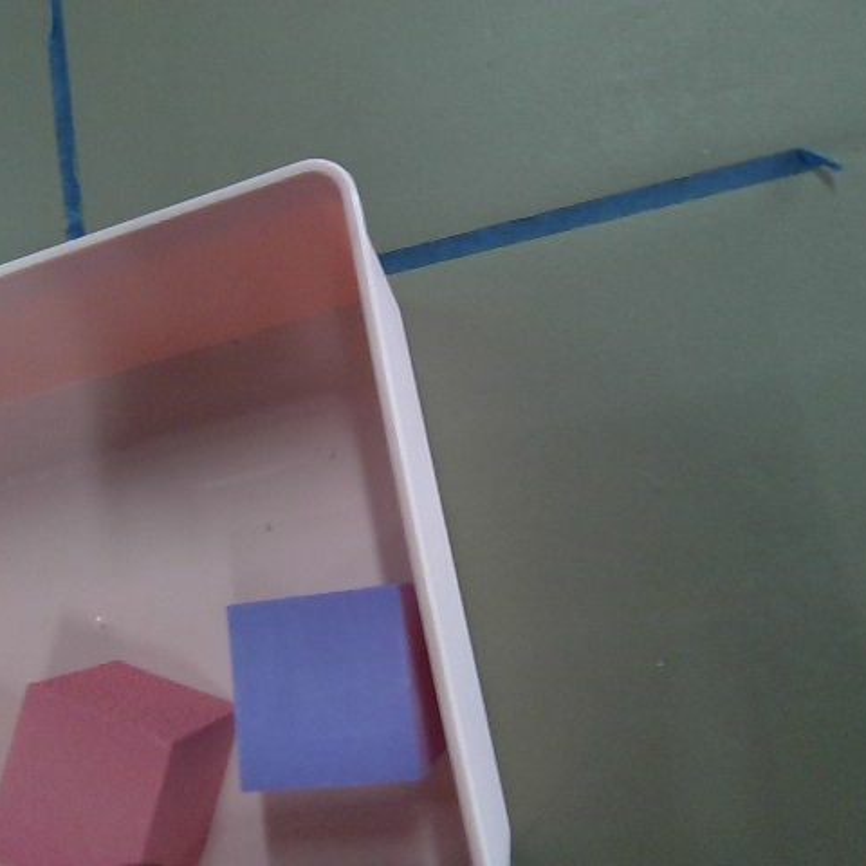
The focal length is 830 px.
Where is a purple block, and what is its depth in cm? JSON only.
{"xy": [336, 711], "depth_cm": 26.9}
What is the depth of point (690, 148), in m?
0.328
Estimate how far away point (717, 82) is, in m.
0.329
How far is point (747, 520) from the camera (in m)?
0.304
